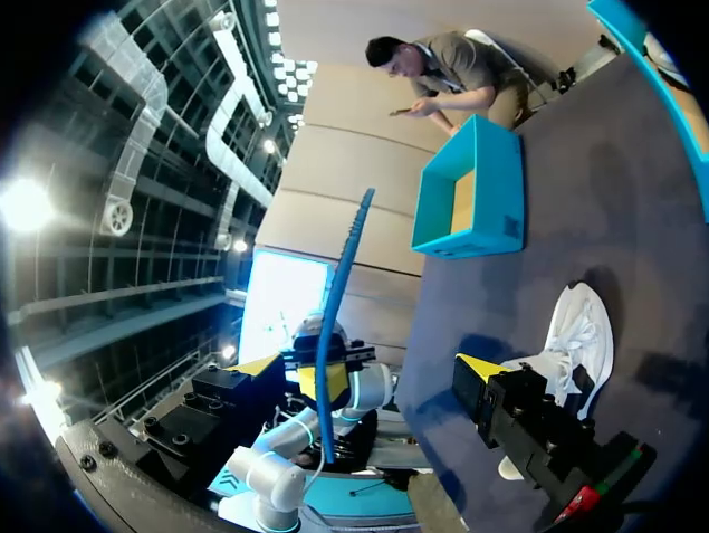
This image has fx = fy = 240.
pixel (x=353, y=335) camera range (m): 2.13
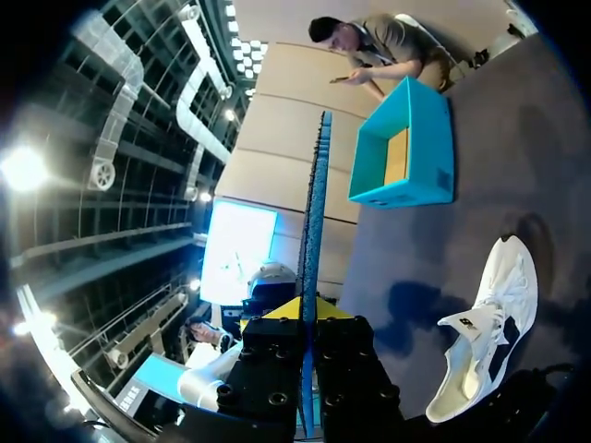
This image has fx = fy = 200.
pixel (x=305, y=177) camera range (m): 2.09
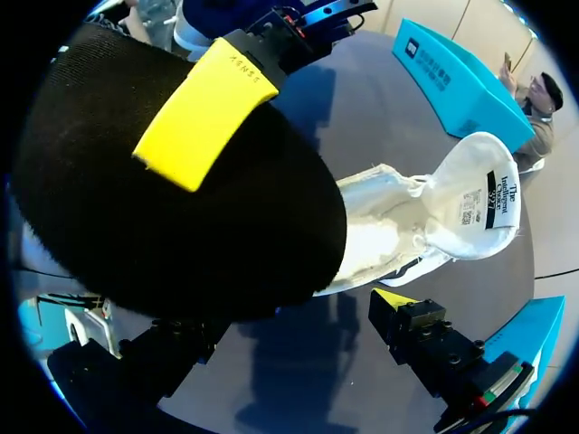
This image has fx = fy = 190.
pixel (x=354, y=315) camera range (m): 0.19
